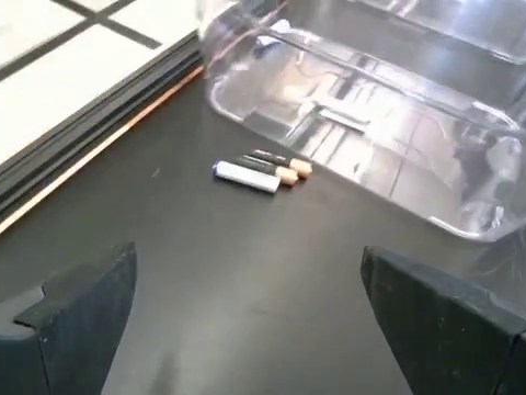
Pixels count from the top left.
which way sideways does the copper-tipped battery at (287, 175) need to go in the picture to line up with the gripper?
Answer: Left
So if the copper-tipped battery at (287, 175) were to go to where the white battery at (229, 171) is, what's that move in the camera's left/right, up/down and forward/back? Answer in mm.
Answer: Left: 39 mm; up: 2 mm; back: 3 mm
